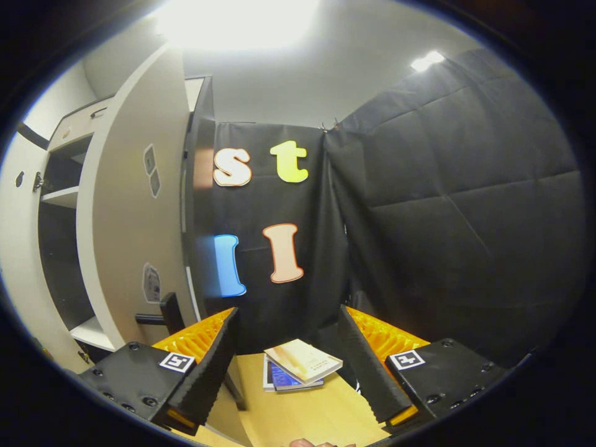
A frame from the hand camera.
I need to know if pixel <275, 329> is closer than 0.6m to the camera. no
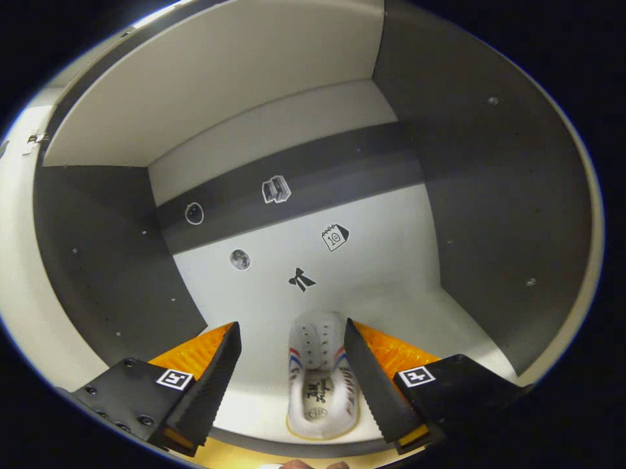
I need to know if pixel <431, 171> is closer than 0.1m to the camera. no
